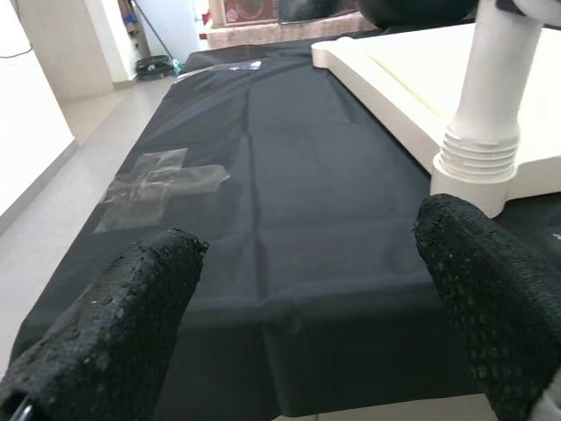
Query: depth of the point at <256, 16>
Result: Roughly 1159 mm
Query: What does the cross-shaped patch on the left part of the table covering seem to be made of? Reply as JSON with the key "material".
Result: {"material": "clear adhesive tape"}
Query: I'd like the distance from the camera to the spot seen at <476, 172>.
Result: Roughly 230 mm
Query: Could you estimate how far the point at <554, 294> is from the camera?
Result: Roughly 59 mm
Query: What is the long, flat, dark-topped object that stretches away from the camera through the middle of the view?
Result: A covered table
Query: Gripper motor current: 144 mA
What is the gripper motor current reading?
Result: 144 mA
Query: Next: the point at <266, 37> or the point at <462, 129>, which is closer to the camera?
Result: The point at <462, 129>
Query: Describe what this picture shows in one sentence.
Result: Two dark, rough-textured gripper fingers reach in from the lower corners in front of a long surface with a black covering, with a white board and a white ribbed post on the right and a pale floor on the left.
